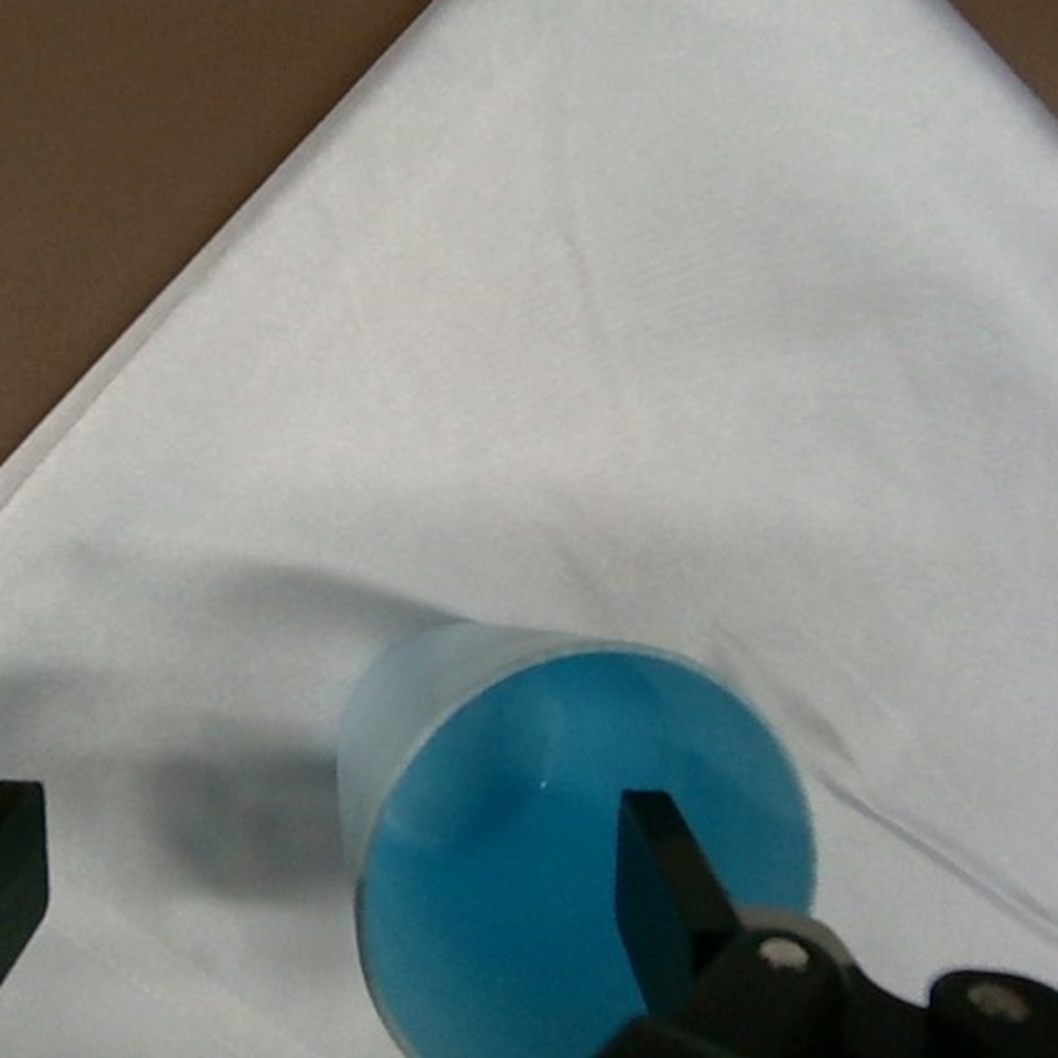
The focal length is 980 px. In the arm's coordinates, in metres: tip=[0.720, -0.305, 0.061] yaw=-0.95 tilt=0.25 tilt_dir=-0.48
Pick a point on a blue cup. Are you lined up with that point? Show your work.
Blue cup: at (496, 742)
Going straight down, the gripper lands at: (293, 744)
Offset right in the image ≈ 0.048 m
Offset up in the image ≈ -0.002 m
Image right, in the arm's axes = (cos(yaw), sin(yaw)) = (cos(-0.95), sin(-0.95)) = (0.582, -0.813)
Image up, in the arm's axes = (-sin(yaw), cos(yaw)) = (0.813, 0.582)
Move = offset right × image right + offset up × image up = 0.048 × (0.582, -0.813) + (-0.002) × (0.813, 0.582) = (0.026, -0.040) m
Goal = tip + move = (0.720, -0.305) + (0.026, -0.040) = (0.746, -0.345) m
Length of the move = √(0.026² + (-0.040)²) = 0.048 m
Lined up (within 0.02 m)? 0.048 ≥ 0.02, so no
